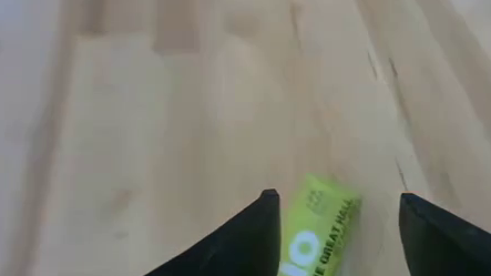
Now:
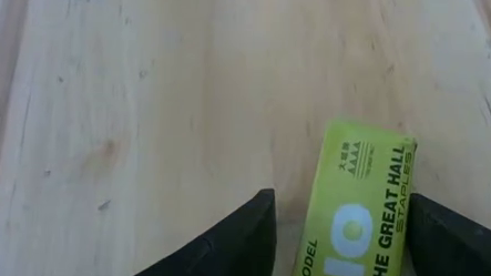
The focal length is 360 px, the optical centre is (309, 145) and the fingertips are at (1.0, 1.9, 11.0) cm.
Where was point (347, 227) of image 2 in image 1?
[301, 246]
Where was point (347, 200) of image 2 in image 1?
[306, 227]
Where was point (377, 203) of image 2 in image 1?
[324, 233]
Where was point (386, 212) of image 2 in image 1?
[329, 240]
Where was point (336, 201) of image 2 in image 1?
[298, 227]
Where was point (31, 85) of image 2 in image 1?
[67, 150]
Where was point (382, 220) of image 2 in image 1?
[325, 244]
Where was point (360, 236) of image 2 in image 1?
[309, 253]
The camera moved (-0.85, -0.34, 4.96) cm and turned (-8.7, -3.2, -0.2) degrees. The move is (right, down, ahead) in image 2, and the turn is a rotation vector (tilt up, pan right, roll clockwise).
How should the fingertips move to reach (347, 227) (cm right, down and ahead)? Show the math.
Same point in image 1: (301, 246)
Lens distortion: small
Corrected for the turn = (301, 246) rotated by (8.7, 3.2, 0.2) degrees = (321, 189)
Shift in y = 189 − 227 = -38 px
Pixels from centre = 189 − 145 = 44 px
Depth = (focal length × move down − pixels from centre × move ahead) / shift = (360 × (-0.34) − 44 × 4.96) / (-38) = (-122.4 − 218.24) / (-38) = -340.64 / (-38) = 9.0 cm
Right of the camera = (x − centre x) × depth / focal length = (347 − 309) × 9.0 / 360 = 0.9 cm
Down from the camera = (y − centre y) × depth / focal length = (227 − 145) × 9.0 / 360 = 2.0 cm
Offset = (right, down, depth) − fingertips = (0.9, 2.0, 9.0) − (1.0, 1.9, 11.0) = (-0.1, 0.1, -2.0) cm
If I closed now, would that point be between the fingertips? yes
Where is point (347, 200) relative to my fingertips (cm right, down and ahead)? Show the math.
Same point in image 1: (306, 227)
Lens distortion: small
Corrected for the turn = (306, 227) rotated by (8.7, 3.2, 0.2) degrees = (326, 171)
Shift in y = 171 − 200 = -29 px
Pixels from centre = 171 − 145 = 26 px
Depth = (focal length × move down − pixels from centre × move ahead) / shift = (360 × (-0.34) − 26 × 4.96) / (-29) = (-122.4 − 128.96) / (-29) = -251.36 / (-29) = 8.7 cm
Right of the camera = (x − centre x) × depth / focal length = (347 − 309) × 8.7 / 360 = 0.9 cm
Down from the camera = (y − centre y) × depth / focal length = (200 − 145) × 8.7 / 360 = 1.3 cm
Offset = (right, down, depth) − fingertips = (0.9, 1.3, 8.7) − (1.0, 1.9, 11.0) = (-0.1, -0.6, -2.3) cm
If I closed now, would that point be between the fingertips? maybe
